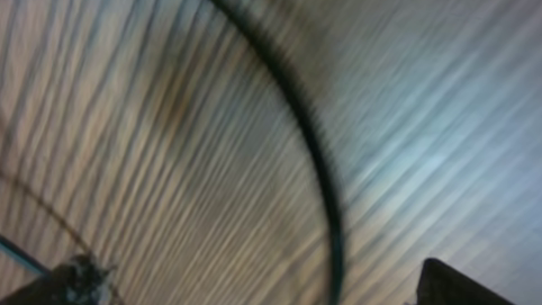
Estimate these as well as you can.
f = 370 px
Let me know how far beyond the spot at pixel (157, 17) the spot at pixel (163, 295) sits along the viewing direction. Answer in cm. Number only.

7.2

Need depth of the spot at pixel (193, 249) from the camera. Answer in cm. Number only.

16.9

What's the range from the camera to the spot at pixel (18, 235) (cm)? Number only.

16.6

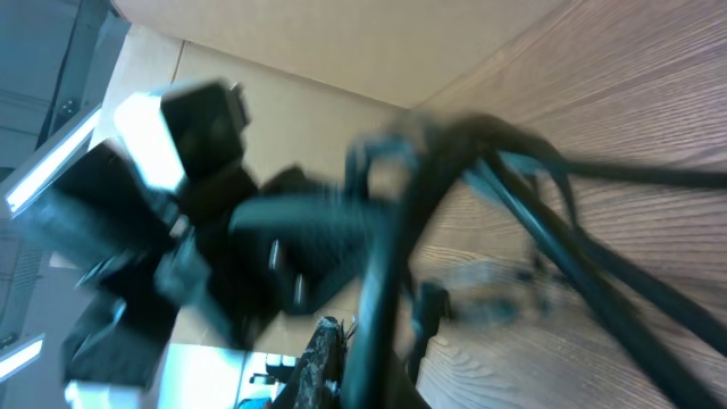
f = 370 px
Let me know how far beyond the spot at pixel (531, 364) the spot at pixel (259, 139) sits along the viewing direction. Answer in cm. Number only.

57.4

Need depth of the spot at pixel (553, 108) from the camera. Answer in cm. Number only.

50.9

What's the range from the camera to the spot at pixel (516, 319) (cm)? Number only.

49.9

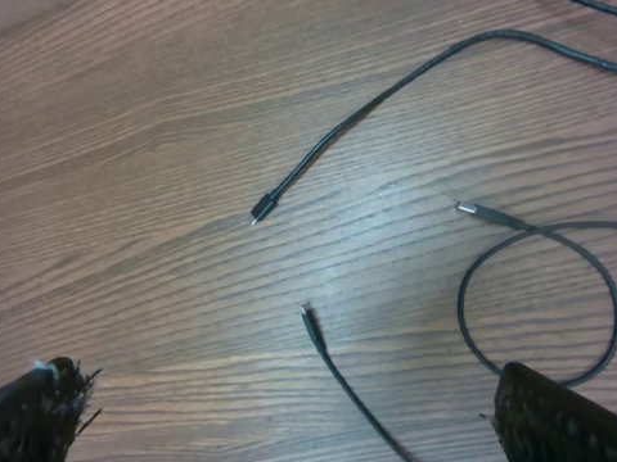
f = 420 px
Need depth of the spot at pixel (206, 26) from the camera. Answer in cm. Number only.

38.0

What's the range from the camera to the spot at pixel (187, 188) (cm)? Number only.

37.5

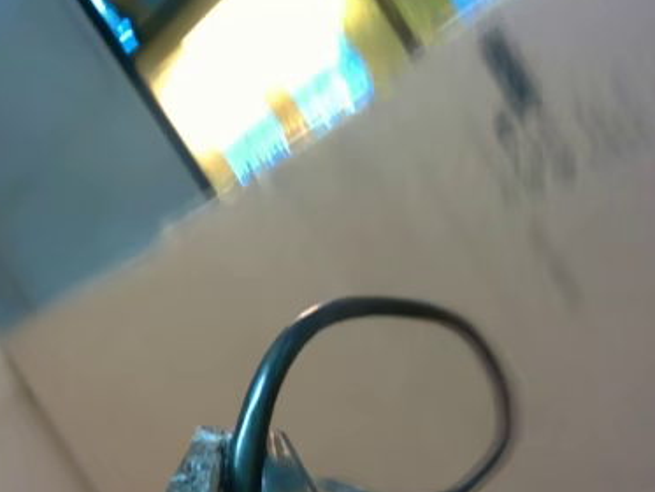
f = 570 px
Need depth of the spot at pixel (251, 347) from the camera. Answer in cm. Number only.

67.7

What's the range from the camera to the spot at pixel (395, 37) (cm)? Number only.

251.2

